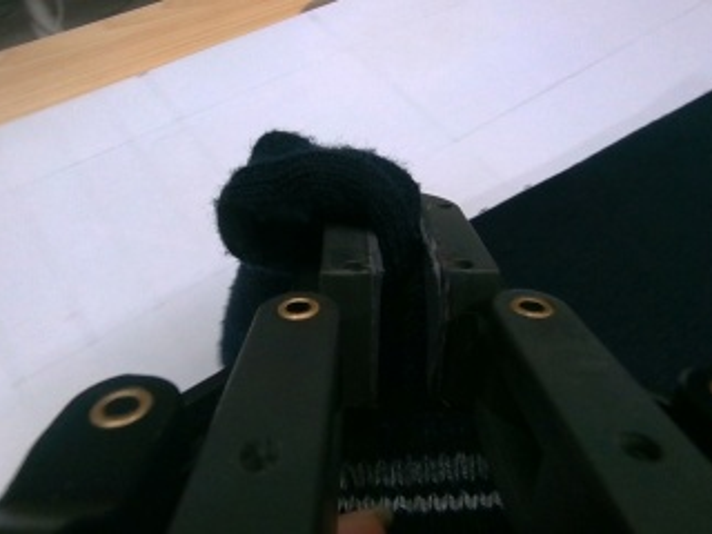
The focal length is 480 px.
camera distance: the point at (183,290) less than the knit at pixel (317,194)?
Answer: Nope.
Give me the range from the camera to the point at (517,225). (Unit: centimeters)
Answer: The camera is 24 centimeters from the point at (517,225).
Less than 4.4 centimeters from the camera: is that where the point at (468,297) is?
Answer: Nope.
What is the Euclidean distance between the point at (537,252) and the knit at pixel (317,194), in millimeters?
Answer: Around 154 millimeters.
